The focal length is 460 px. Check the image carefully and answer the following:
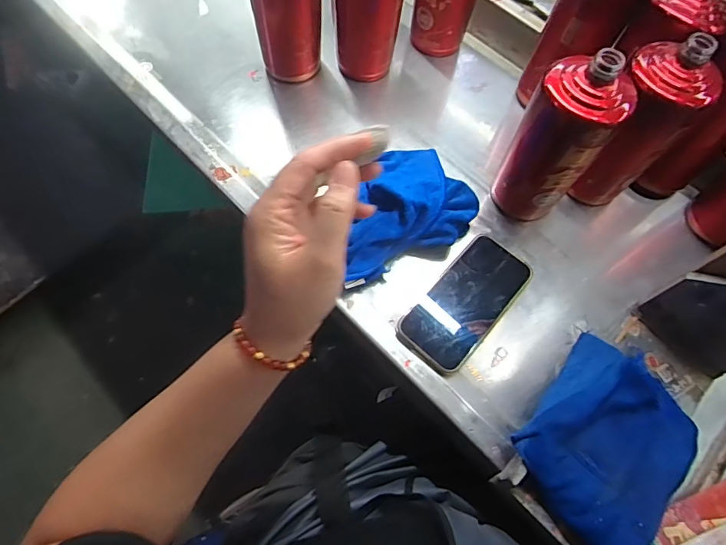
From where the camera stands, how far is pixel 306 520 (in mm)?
431

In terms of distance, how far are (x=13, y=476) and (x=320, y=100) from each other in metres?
1.066

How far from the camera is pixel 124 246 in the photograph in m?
1.261

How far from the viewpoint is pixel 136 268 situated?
1267mm

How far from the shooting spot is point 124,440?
30.3 cm

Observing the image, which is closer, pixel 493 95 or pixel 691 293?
pixel 691 293

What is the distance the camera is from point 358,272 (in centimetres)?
48.1

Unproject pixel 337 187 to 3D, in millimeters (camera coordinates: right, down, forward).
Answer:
(-15, -50, 268)

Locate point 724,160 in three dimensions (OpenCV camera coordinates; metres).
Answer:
(0.427, -0.132, 0.539)

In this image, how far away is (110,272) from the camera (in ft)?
4.090

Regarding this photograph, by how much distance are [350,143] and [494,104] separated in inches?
17.02

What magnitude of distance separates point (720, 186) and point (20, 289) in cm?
138.5

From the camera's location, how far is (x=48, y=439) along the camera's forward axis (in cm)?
106.7

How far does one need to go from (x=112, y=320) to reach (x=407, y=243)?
1044mm

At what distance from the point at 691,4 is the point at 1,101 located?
173.8 centimetres

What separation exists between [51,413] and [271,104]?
97.2 centimetres

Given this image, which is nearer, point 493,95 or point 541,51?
point 541,51

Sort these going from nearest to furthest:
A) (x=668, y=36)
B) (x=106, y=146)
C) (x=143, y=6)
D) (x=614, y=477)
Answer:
(x=614, y=477) < (x=668, y=36) < (x=143, y=6) < (x=106, y=146)

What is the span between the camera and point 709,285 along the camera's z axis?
0.399 m

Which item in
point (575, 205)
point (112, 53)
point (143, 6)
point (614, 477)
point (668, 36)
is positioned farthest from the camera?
point (143, 6)

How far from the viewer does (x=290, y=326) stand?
11.10 inches

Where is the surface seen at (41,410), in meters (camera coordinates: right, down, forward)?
(-0.768, 0.329, 1.088)

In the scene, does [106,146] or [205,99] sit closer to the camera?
[205,99]
